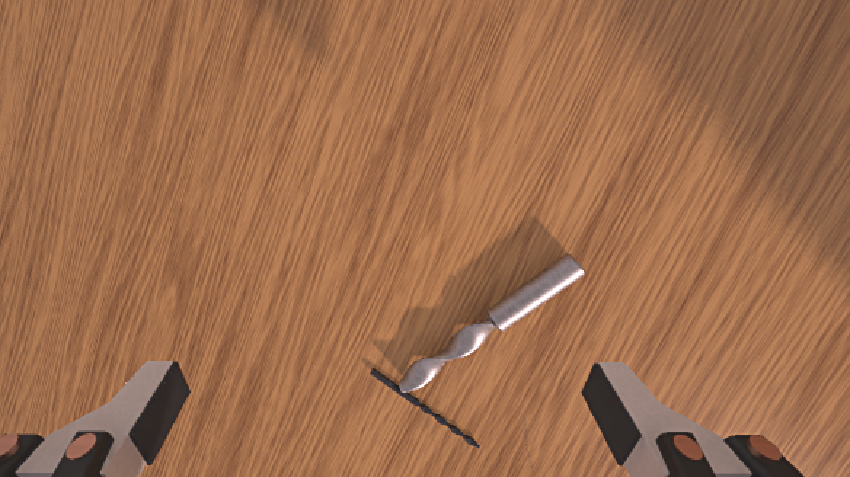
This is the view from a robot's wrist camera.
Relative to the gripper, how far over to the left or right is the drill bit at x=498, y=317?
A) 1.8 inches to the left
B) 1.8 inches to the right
B
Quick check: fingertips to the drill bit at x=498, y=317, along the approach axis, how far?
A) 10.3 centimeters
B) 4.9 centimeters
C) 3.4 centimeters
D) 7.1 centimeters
B
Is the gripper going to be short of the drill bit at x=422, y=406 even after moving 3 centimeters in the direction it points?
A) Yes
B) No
A
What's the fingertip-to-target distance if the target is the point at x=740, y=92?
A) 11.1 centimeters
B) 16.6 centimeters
B
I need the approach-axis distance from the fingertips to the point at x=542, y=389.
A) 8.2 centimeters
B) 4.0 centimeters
B
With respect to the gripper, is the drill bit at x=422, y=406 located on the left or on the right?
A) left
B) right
B
